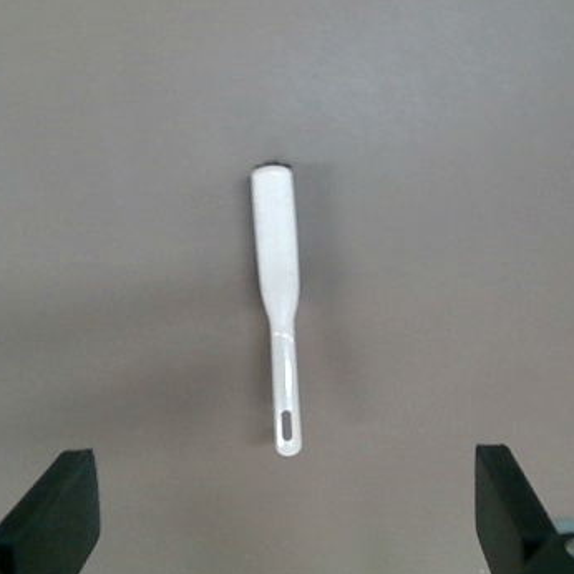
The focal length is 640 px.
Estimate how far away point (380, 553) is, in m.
0.710
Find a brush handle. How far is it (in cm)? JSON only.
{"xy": [282, 342], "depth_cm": 63.0}
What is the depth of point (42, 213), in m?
0.653
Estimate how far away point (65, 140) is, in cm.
64.6
